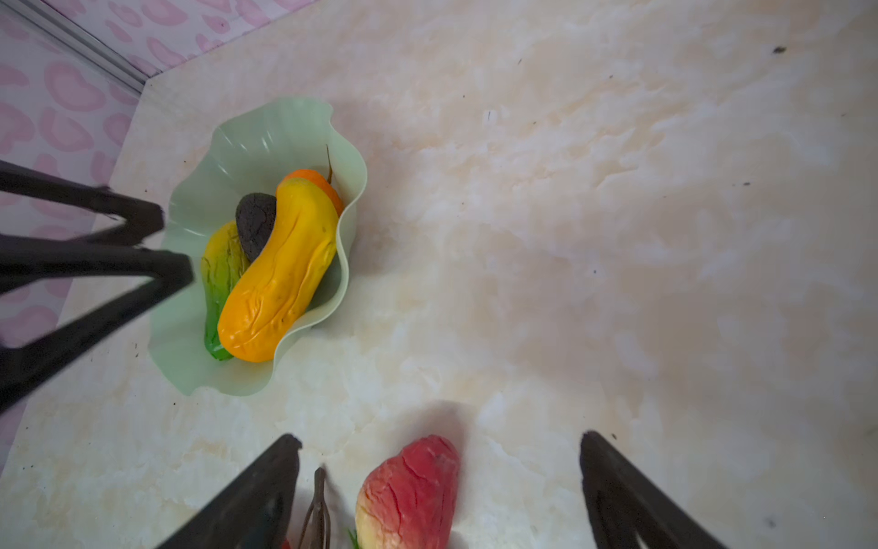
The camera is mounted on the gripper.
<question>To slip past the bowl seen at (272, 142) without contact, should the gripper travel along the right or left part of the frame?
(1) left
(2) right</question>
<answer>2</answer>
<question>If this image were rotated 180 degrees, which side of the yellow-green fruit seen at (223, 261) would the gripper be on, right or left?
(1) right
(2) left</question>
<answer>2</answer>
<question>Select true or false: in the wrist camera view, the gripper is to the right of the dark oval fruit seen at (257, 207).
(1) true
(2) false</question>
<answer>1</answer>
